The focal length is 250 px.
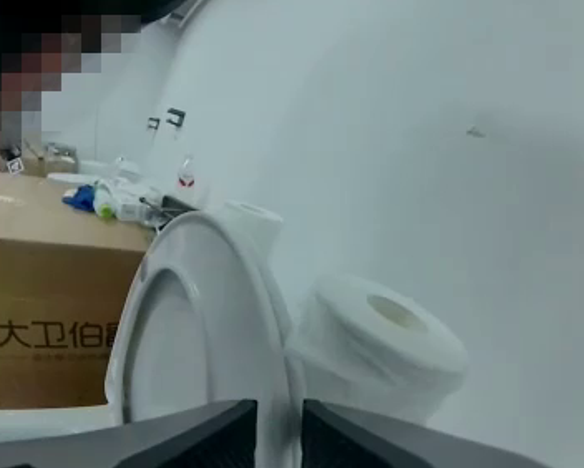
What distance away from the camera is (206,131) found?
1.10 m

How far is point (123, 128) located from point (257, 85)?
3.12 m

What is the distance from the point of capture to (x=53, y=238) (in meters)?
0.38

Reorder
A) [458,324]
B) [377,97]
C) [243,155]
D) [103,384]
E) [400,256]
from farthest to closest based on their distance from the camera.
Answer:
[243,155]
[103,384]
[377,97]
[400,256]
[458,324]

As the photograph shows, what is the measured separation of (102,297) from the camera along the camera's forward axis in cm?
45.3

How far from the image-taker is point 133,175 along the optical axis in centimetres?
196.3

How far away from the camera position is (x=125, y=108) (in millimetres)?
2863

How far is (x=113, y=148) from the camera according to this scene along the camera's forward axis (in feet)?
9.54

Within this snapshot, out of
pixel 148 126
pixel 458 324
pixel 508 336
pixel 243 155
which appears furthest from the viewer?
pixel 148 126

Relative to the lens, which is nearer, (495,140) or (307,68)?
(495,140)

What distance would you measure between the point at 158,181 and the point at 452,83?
6.002 ft

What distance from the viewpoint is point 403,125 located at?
391mm

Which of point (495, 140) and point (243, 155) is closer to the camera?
point (495, 140)

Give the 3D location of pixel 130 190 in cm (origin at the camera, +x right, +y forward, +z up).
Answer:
(-49.4, 70.0, 15.1)

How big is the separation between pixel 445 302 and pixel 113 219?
0.78 m

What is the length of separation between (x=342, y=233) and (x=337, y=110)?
0.27 m

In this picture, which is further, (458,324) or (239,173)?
(239,173)

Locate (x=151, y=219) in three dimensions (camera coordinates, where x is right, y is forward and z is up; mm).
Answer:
(-398, 664, 51)

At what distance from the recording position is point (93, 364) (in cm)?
47.2

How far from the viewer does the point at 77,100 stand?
2.47m

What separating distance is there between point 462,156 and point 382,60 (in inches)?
10.61

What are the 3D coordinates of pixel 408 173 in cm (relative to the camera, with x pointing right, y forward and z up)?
(17.8, 37.1, 9.6)

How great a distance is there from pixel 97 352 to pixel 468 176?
0.82 m
